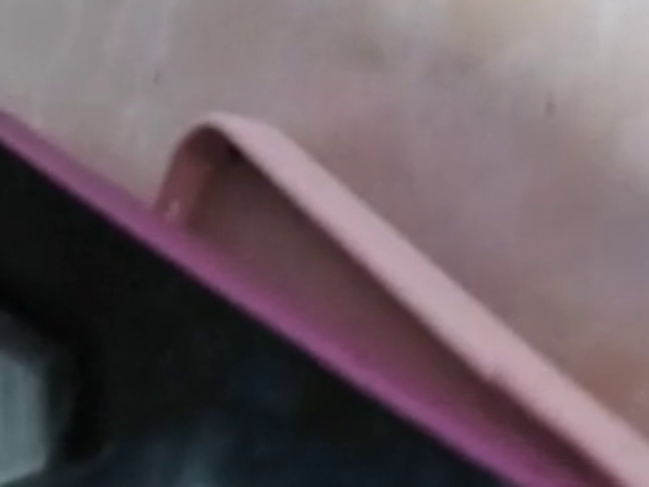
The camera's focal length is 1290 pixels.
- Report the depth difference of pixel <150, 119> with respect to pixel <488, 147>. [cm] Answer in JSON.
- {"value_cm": 7.2}
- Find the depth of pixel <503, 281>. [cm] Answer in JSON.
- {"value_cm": 18.6}
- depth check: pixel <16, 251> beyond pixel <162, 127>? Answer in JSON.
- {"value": false}
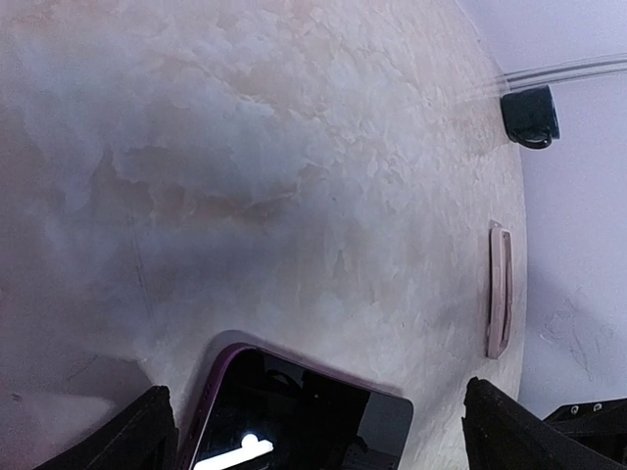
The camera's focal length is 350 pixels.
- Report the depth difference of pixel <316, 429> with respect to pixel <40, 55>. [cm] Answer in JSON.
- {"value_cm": 6.8}
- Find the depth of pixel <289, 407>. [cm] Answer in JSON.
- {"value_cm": 12.9}
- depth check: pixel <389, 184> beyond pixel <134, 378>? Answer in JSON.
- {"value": true}
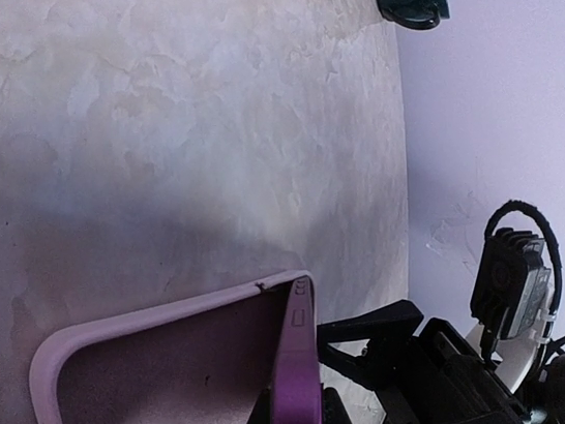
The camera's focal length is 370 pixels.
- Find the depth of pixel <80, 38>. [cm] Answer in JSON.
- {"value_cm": 8.1}
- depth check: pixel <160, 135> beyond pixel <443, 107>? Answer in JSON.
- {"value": false}
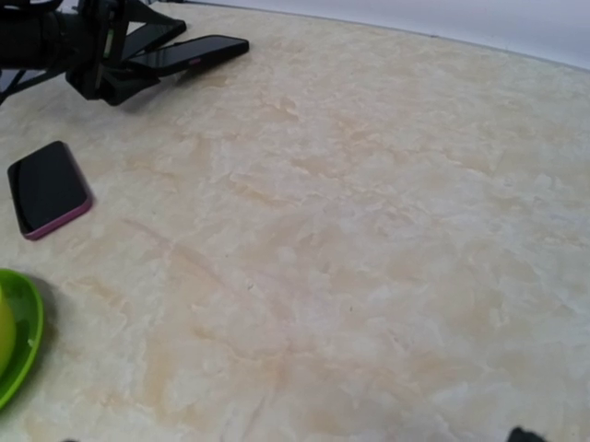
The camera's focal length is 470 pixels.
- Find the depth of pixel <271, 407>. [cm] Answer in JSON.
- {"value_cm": 26.7}
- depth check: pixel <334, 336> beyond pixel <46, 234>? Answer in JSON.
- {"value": false}
